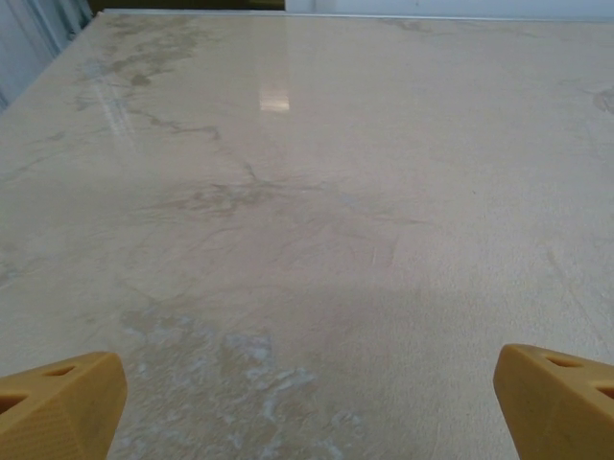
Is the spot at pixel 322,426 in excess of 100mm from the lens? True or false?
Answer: True
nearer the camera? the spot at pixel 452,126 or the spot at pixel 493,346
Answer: The spot at pixel 493,346
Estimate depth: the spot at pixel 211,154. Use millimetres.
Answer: 247mm
